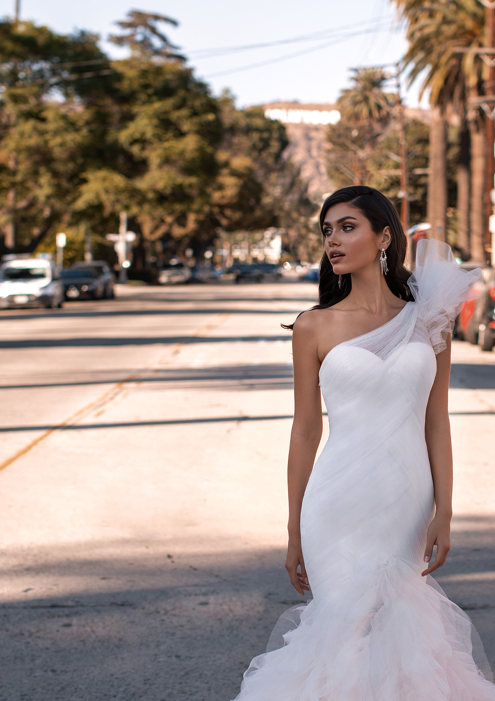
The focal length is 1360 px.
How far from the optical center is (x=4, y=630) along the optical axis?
6.58m

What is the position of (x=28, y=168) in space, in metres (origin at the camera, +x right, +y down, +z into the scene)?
(-10.12, -8.38, 64.57)

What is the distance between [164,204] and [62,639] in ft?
222

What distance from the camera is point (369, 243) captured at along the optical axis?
3640 millimetres

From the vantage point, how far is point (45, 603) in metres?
7.13

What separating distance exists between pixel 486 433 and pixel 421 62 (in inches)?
1661

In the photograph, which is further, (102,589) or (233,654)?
(102,589)

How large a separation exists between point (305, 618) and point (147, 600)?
3.82 m

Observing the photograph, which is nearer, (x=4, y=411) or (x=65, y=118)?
(x=4, y=411)

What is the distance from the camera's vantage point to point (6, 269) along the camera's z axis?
47438mm

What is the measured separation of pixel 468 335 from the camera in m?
30.7

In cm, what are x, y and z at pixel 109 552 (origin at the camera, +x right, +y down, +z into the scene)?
(-85, 124, 836)

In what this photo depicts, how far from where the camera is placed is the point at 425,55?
54789mm

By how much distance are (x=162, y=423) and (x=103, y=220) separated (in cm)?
6109

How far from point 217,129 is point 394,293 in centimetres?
7326

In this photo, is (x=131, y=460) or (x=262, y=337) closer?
(x=131, y=460)

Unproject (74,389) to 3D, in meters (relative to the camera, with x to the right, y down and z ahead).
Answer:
(-2.40, 0.54, 19.13)

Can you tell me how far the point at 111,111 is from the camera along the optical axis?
240ft

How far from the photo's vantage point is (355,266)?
362 cm

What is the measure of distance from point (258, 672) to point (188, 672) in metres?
2.43

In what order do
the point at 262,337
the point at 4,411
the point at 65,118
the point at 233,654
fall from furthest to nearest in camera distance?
the point at 65,118
the point at 262,337
the point at 4,411
the point at 233,654

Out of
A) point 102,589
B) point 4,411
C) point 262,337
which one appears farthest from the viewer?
point 262,337

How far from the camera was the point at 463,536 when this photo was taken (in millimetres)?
9002
